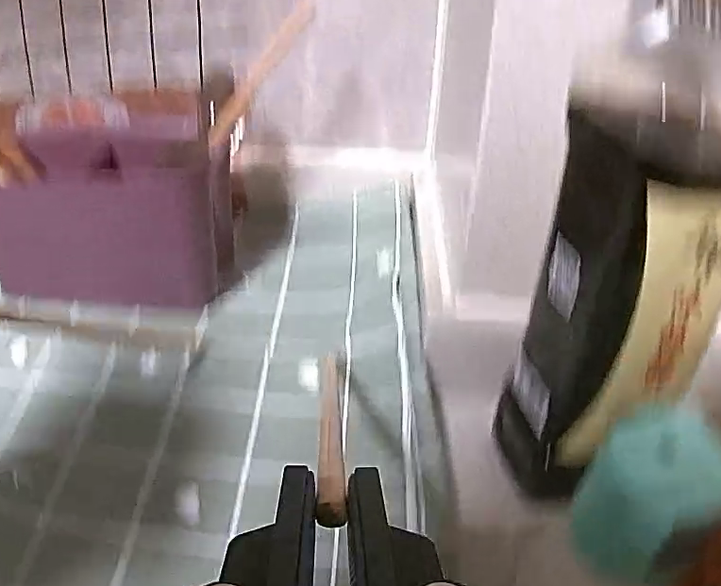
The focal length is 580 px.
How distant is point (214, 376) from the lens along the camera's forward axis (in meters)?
0.338

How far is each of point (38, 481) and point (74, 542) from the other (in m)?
0.047

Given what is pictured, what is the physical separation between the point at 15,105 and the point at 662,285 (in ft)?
1.699

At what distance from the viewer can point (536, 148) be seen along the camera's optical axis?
0.263 metres

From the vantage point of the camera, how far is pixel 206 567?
0.776 ft

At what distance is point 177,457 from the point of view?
28.7cm

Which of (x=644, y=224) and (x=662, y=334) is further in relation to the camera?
(x=662, y=334)

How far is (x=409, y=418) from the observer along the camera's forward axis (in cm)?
29.9

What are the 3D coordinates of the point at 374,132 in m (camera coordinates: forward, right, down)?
(0.463, 0.012, -0.131)

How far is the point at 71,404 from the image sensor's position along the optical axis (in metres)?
0.309

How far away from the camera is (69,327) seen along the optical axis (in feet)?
1.159

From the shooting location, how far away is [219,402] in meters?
0.321

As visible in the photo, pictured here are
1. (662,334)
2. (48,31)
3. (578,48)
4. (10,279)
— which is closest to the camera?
(662,334)

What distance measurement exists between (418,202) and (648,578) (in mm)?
317

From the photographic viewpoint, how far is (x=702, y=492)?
0.147m

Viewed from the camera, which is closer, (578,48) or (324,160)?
(578,48)

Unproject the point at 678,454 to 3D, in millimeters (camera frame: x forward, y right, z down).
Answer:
(159, 101, 49)

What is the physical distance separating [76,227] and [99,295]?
0.057m

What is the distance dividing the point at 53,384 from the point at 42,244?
0.098 metres

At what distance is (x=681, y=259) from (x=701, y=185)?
3.0cm

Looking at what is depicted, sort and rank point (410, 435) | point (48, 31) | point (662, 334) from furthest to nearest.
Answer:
1. point (48, 31)
2. point (410, 435)
3. point (662, 334)

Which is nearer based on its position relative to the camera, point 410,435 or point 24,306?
point 410,435

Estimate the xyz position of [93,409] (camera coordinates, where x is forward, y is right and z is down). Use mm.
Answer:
(309, -155, 66)
